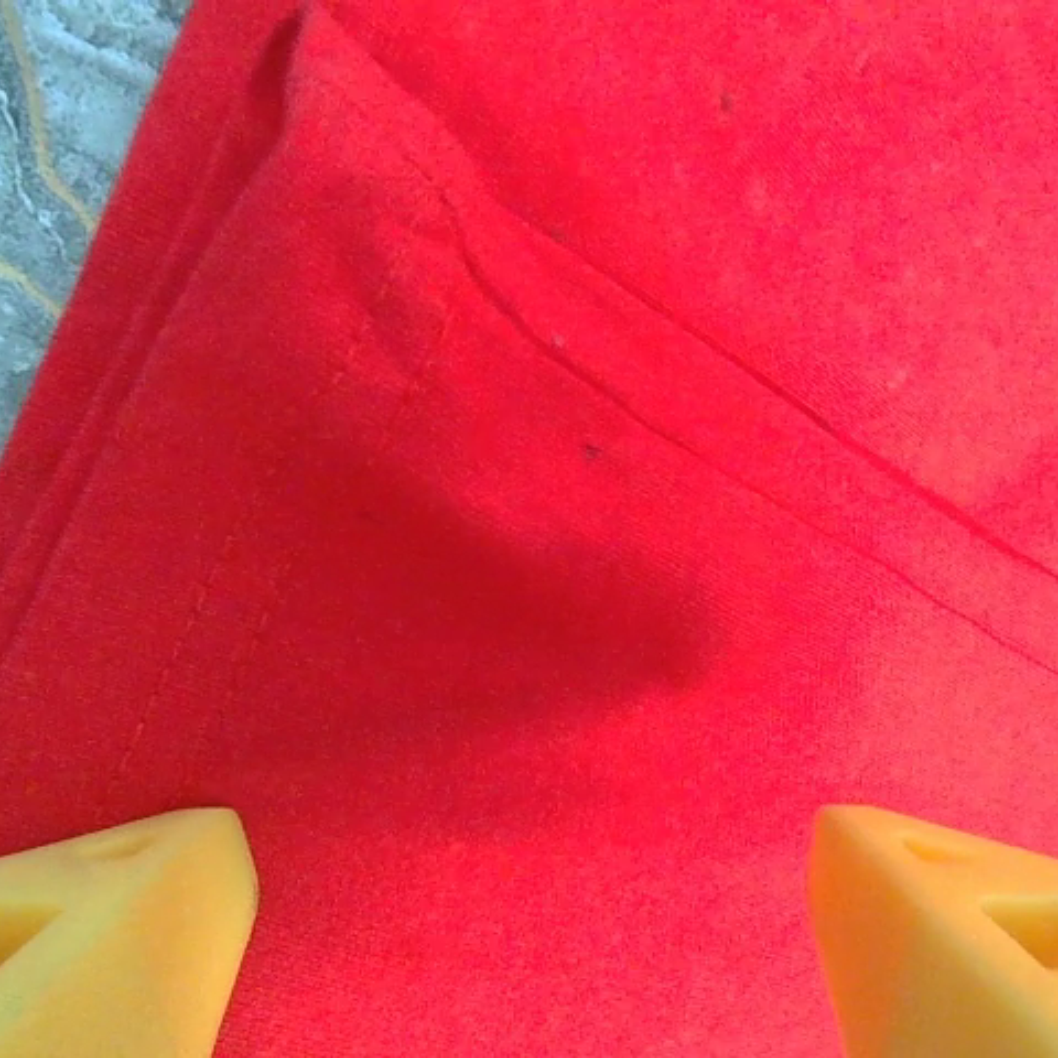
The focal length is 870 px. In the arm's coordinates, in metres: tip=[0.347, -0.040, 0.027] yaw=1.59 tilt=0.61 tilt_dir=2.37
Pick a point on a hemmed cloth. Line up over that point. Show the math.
Hemmed cloth: at (675, 333)
Going straight down, the gripper lands at: (472, 816)
Gap right in the image ≈ 0.029 m
Gap up in the image ≈ 0.060 m
Image right, in the arm's axes = (cos(yaw), sin(yaw)) = (cos(1.59), sin(1.59)) = (-0.019, 1.000)
Image up, in the arm's axes = (-sin(yaw), cos(yaw)) = (-1.000, -0.019)
Move = gap right * image right + gap up * image up = 0.029 * (-0.019, 1.000) + 0.060 * (-1.000, -0.019) = (-0.061, 0.028) m
Goal = tip + move = (0.347, -0.040) + (-0.061, 0.028) = (0.286, -0.012) m
Distance to move = sqrt((-0.061)^2 + 0.028^2) = 0.067 m
Lined up to begin with (within 0.02 m)? 0.067 >= 0.02, so no
